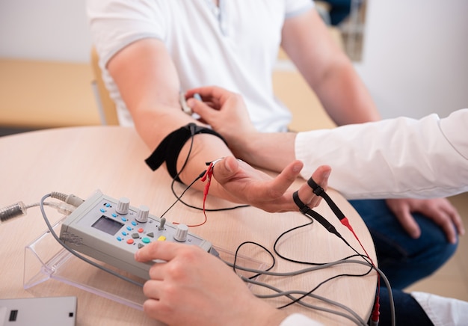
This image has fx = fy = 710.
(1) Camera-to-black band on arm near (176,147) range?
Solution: I'd estimate 0.984 metres.
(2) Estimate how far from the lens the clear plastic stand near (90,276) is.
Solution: The camera is 0.804 metres from the clear plastic stand near (90,276).
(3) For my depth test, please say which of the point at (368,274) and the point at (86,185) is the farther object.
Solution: the point at (86,185)
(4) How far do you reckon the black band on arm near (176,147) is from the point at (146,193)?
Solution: Straight line: 0.076 metres.
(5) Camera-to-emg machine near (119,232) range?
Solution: About 0.807 metres from the camera.
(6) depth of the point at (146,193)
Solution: The camera is 0.966 metres from the point at (146,193).
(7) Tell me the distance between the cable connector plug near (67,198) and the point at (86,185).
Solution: They're about 0.128 metres apart.
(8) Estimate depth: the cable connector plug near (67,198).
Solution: That's 0.851 metres.
